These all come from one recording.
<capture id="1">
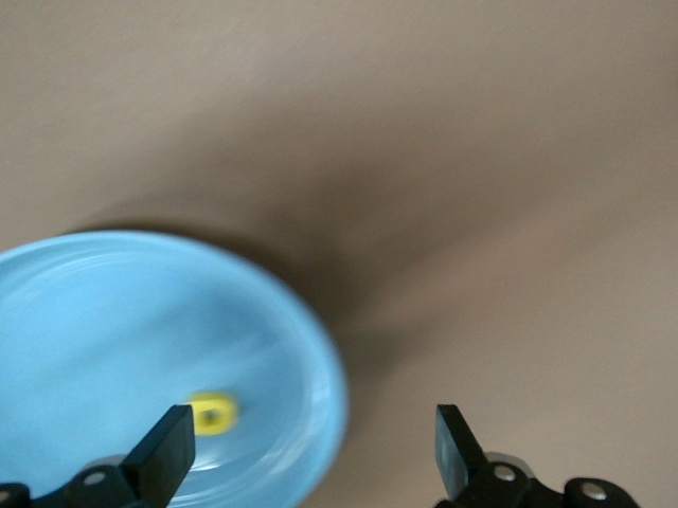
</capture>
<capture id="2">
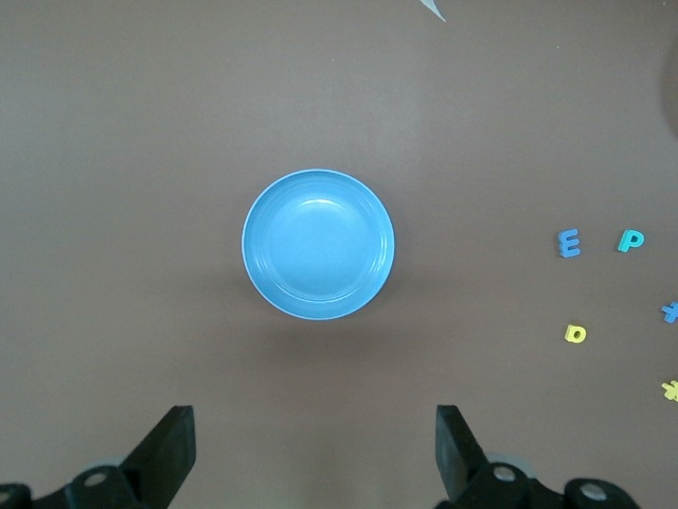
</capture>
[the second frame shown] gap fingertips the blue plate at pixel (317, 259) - 394 mm
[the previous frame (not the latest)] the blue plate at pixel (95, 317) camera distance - 196 mm
